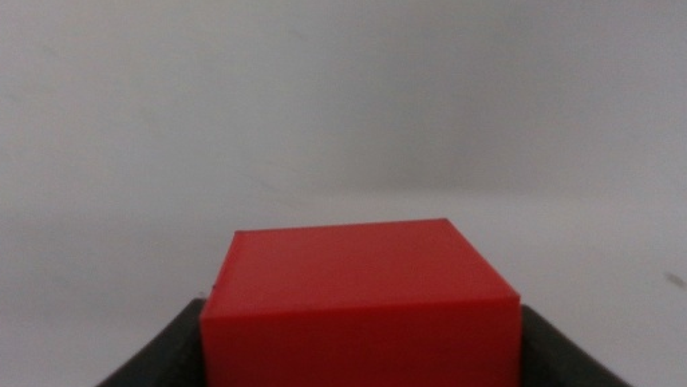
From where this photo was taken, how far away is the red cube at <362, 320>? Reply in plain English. Its depth is about 101 millimetres.
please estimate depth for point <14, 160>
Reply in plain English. Close to 193 millimetres.
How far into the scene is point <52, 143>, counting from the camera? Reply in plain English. It's roughly 193 millimetres from the lens.
